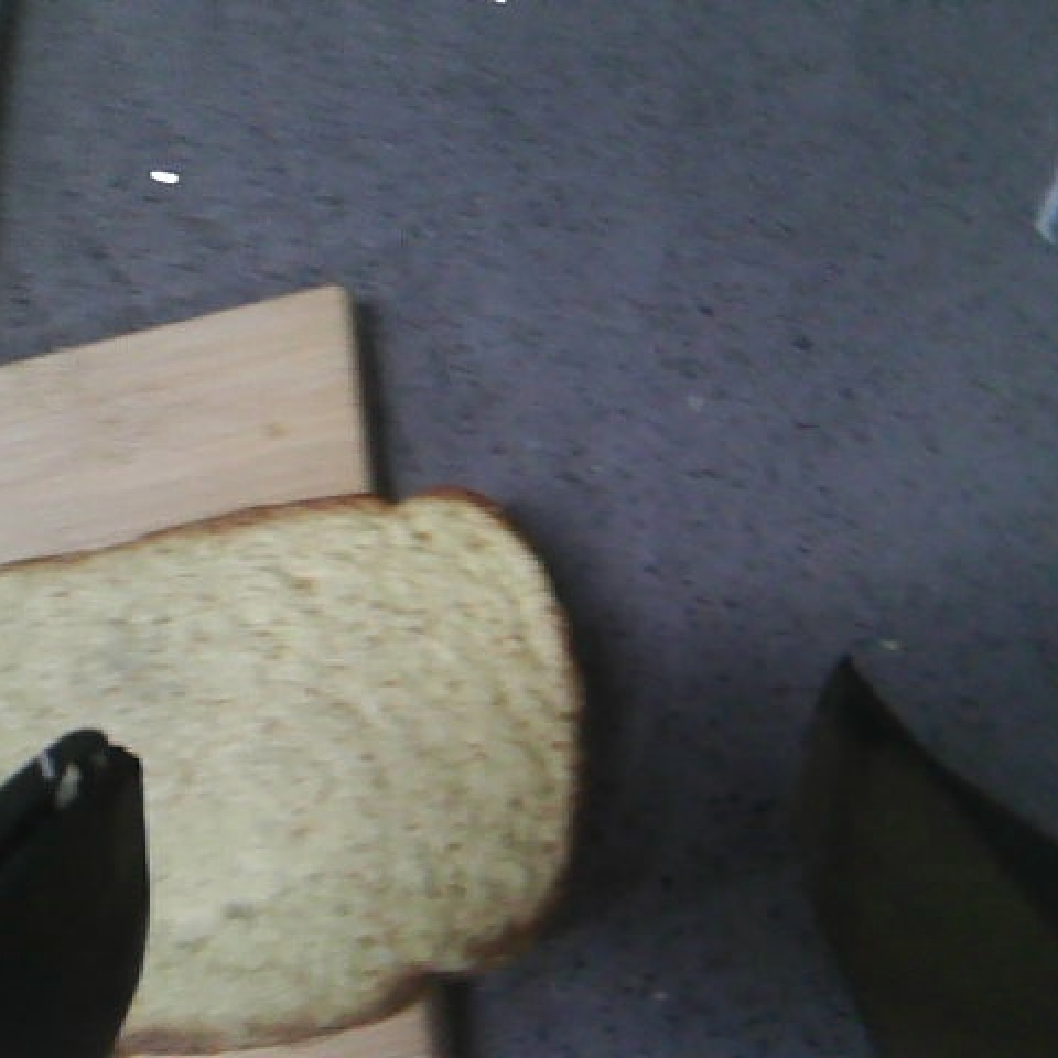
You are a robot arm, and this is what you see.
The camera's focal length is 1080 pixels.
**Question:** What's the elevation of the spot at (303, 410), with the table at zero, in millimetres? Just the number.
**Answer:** 17

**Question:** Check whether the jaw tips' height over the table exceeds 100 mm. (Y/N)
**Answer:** Y

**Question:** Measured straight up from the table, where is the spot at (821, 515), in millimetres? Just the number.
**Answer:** 0

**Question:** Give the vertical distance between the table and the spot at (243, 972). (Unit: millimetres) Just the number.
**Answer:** 29

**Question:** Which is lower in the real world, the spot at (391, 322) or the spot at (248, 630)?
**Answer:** spot at (391, 322)

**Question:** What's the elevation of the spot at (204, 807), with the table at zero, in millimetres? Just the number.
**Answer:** 28

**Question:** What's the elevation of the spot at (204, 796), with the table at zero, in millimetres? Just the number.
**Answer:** 28

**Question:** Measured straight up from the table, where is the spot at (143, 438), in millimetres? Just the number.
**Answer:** 17

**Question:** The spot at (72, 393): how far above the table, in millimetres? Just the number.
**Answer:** 18

